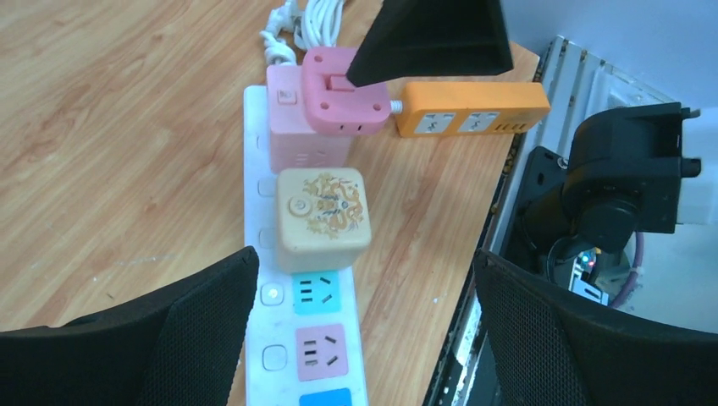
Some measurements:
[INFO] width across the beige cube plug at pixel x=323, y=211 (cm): 5.6
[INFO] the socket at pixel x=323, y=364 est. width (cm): 3.2
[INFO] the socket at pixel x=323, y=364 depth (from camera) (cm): 24.5
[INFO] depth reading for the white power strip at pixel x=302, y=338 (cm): 24.8
